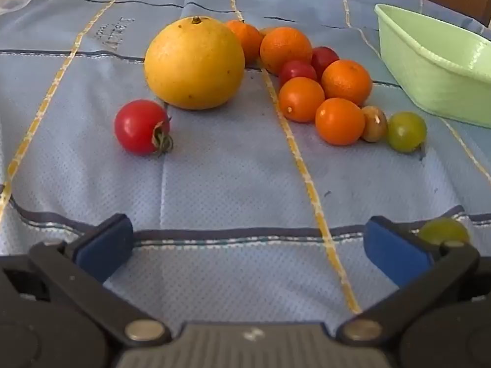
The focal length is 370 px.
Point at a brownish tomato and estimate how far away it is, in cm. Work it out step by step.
Location: (374, 123)
Edges: (373, 106), (374, 142)
Apparent size = sqrt((374 - 373)^2 + (142 - 106)^2) = 36 px
Actual size ≈ 2.4 cm
Distance from the camera = focal length * actual size / apparent size = 370 * 2.4 / 36 = 24.7 cm
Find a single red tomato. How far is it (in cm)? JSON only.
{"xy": [141, 126], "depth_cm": 17.6}
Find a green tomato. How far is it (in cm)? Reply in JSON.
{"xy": [406, 131], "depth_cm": 22.6}
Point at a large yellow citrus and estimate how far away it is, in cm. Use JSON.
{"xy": [193, 62], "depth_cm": 20.4}
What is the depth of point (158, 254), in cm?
14.4
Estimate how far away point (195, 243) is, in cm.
15.3
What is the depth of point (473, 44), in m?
0.39
